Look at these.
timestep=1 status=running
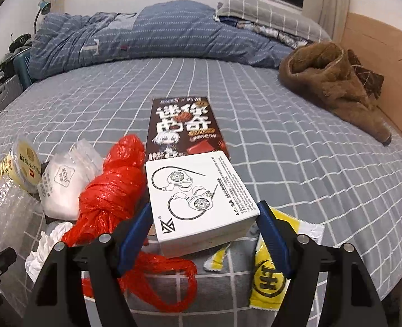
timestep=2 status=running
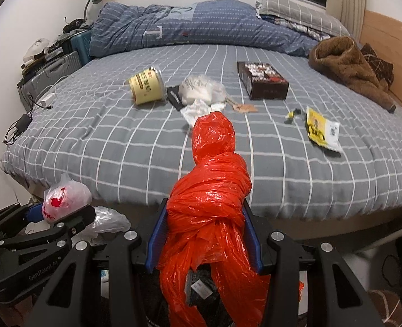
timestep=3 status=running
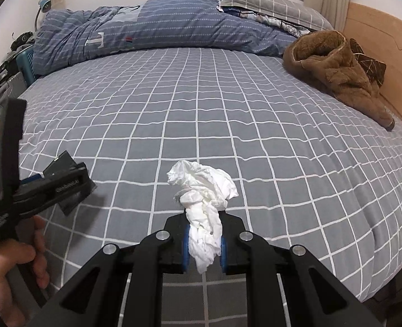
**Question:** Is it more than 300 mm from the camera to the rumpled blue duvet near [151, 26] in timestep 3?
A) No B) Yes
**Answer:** B) Yes

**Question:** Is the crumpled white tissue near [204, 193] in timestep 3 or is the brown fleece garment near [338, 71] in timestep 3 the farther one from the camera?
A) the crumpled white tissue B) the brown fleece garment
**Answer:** B) the brown fleece garment

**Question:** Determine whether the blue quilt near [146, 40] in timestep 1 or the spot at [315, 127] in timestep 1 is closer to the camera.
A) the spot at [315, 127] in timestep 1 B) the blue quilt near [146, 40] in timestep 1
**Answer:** A) the spot at [315, 127] in timestep 1

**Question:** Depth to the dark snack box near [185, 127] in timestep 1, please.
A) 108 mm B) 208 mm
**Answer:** B) 208 mm

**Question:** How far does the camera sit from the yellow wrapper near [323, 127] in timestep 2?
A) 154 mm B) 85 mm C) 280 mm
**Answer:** C) 280 mm

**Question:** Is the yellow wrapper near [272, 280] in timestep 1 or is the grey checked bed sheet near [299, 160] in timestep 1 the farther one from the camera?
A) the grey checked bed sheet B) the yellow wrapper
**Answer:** A) the grey checked bed sheet

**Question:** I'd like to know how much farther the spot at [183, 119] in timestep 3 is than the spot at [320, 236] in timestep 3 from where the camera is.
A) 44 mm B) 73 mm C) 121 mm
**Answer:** C) 121 mm

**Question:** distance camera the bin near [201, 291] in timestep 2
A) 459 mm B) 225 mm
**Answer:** A) 459 mm

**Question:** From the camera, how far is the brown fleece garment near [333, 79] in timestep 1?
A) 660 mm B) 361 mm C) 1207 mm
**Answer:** B) 361 mm

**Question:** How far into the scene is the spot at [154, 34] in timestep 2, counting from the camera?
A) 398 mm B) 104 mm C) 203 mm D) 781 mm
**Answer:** D) 781 mm

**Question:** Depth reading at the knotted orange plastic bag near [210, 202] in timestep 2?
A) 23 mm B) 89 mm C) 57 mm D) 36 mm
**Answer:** B) 89 mm

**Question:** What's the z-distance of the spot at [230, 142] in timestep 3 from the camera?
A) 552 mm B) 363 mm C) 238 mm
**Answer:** C) 238 mm

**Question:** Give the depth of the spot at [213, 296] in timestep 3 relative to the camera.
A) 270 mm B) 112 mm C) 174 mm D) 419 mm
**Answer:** B) 112 mm

